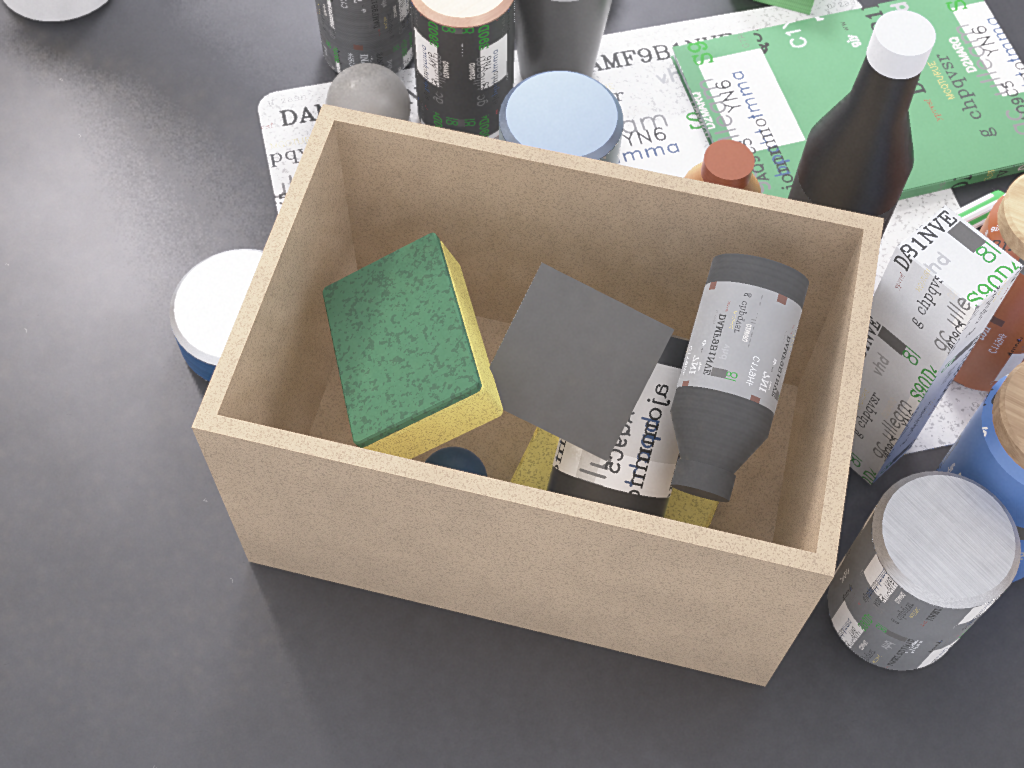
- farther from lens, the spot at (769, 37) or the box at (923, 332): The spot at (769, 37).
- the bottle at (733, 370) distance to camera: 658mm.
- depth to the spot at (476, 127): 903mm.
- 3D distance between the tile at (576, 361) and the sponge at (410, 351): 85mm.
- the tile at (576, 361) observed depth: 688mm.
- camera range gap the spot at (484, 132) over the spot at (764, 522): 121mm.
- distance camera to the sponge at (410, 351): 678mm.
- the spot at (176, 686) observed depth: 742mm.
